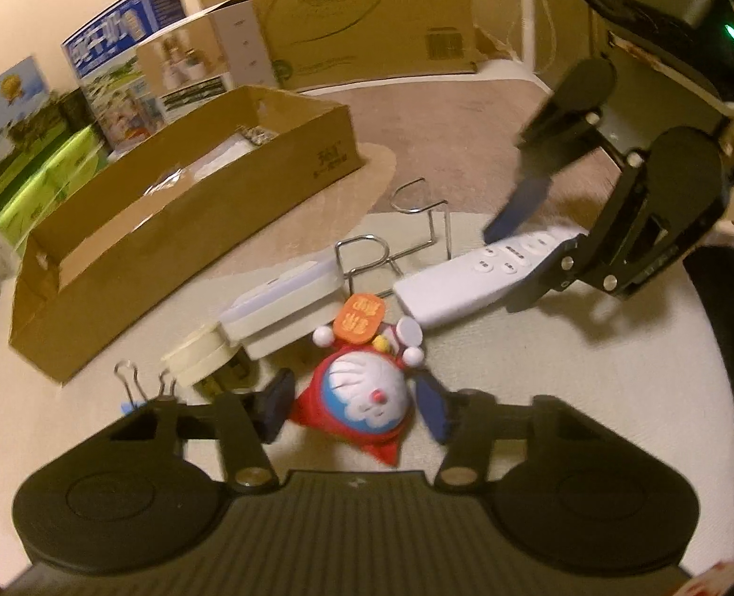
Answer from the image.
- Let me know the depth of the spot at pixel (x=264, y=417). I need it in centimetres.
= 9.7
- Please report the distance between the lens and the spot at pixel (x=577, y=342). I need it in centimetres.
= 17.1
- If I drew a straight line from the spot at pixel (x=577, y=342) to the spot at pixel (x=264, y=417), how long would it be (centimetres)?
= 16.6
